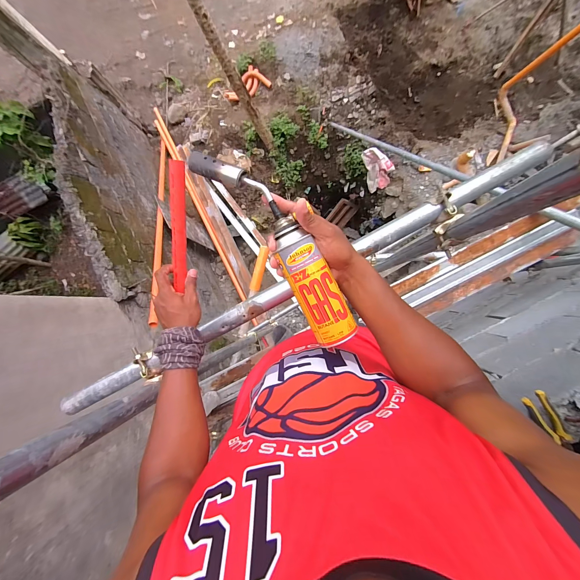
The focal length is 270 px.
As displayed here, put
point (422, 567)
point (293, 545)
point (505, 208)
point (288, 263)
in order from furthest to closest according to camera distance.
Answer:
point (505, 208), point (288, 263), point (293, 545), point (422, 567)

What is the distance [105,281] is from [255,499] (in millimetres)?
1868

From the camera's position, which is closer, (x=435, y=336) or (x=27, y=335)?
(x=435, y=336)

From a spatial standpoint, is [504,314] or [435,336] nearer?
[435,336]

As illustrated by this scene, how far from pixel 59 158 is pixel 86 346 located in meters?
1.30

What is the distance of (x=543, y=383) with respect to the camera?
808 millimetres

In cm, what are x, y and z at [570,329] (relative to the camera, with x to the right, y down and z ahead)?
(101.8, 14.2, 98.0)

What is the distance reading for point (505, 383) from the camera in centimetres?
89.6

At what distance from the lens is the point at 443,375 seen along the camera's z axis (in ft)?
1.23

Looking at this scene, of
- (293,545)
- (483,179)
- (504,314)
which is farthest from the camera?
(504,314)

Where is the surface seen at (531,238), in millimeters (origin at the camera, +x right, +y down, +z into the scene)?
(1275, -270, 1426)

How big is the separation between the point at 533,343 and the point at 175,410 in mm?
1256

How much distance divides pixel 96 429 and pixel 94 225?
1742 millimetres

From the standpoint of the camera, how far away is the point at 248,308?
2.011 feet

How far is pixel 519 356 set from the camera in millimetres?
993

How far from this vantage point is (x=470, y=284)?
1.40m

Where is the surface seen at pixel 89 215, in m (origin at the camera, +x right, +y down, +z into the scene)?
(-1.288, -0.476, 1.736)

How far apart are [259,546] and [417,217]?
609 mm

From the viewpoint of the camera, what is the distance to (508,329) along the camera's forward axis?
1214 mm

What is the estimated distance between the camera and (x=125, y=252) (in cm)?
190.8

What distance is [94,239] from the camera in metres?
1.68

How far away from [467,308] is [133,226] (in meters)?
2.57

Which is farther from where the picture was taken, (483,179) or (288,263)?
(483,179)
